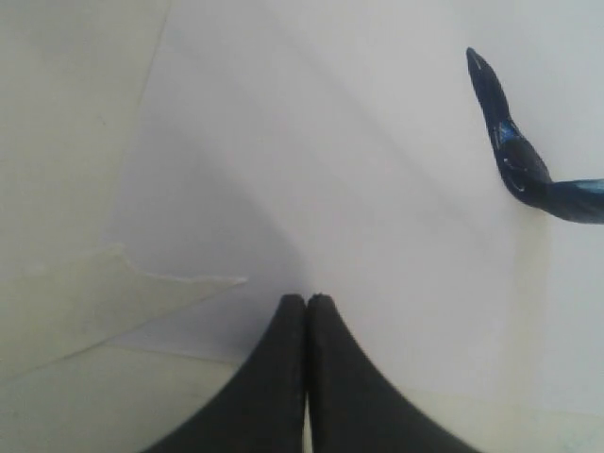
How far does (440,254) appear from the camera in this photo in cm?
15.8

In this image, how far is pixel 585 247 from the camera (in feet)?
0.62

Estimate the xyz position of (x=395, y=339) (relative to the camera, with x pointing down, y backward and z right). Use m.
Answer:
(0.043, -0.150, 0.031)

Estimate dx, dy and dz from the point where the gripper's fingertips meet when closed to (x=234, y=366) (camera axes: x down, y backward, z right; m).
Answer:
(0.012, -0.008, -0.020)

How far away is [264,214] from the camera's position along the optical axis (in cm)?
13.3

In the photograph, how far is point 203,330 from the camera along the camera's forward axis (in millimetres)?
125

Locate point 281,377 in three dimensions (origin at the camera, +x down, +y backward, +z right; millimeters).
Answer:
(29, -79, -3)

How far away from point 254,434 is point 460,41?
14.8 cm

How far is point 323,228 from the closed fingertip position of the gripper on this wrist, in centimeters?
3.2

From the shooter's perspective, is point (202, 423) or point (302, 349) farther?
point (302, 349)

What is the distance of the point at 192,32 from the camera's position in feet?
0.41

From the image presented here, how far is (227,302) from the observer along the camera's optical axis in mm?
128

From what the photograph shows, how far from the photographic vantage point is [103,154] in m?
0.12

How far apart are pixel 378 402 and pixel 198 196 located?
0.07 meters

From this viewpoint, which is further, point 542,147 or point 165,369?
point 542,147

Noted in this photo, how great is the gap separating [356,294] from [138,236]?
6.7 centimetres

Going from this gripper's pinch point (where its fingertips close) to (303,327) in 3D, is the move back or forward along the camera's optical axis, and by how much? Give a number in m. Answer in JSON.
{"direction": "back", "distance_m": 0.023}

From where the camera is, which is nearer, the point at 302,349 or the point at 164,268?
the point at 302,349

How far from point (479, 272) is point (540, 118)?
0.07 meters

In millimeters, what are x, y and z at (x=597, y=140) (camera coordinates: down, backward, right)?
(-27, -193, 122)

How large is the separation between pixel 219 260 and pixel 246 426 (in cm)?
6.6

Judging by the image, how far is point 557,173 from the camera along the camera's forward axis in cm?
18.3

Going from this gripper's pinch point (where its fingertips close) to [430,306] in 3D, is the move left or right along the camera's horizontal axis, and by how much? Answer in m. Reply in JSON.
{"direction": "right", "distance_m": 0.042}

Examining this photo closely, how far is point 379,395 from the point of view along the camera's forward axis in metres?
0.07

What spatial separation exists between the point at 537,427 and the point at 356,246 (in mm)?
104

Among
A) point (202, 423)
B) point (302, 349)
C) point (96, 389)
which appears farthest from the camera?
point (96, 389)

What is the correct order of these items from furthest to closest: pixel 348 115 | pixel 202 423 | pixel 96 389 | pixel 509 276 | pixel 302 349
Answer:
pixel 509 276 > pixel 348 115 > pixel 96 389 > pixel 302 349 > pixel 202 423
